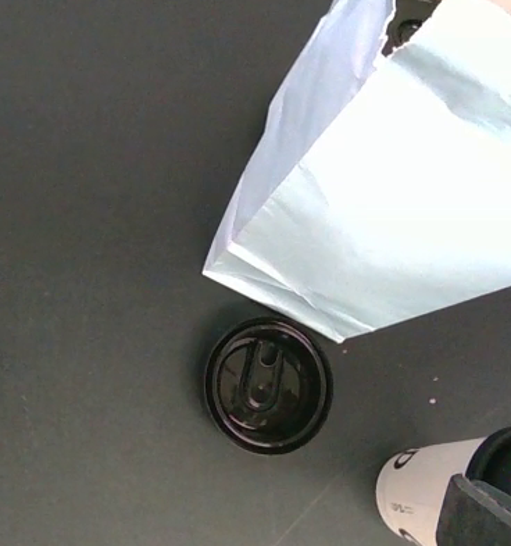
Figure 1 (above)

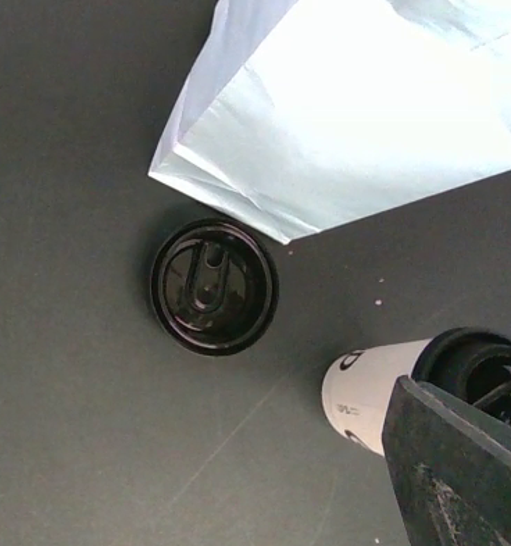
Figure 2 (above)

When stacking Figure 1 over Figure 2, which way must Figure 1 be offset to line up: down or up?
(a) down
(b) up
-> b
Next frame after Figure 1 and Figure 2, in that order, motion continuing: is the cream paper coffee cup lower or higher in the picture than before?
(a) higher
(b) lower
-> a
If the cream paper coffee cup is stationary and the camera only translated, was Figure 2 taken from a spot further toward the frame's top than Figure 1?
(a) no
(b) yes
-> a
